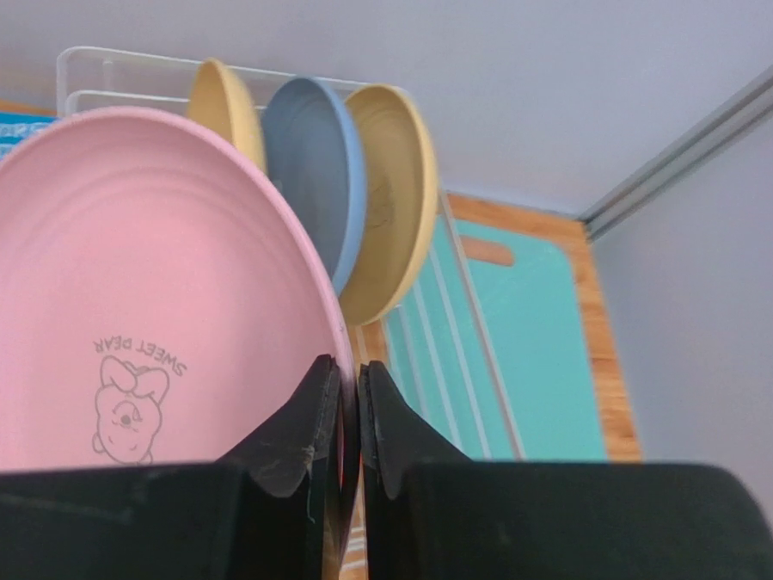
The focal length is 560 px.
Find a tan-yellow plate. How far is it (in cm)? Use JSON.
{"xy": [403, 183], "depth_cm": 41.9}
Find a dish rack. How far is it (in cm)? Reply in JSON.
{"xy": [105, 76], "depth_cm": 46.3}
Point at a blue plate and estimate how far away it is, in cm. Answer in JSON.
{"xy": [311, 138], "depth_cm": 41.2}
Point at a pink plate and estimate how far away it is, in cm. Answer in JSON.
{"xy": [128, 319], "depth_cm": 19.2}
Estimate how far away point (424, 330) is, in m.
0.566
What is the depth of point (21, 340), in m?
0.208
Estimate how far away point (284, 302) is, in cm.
16.1
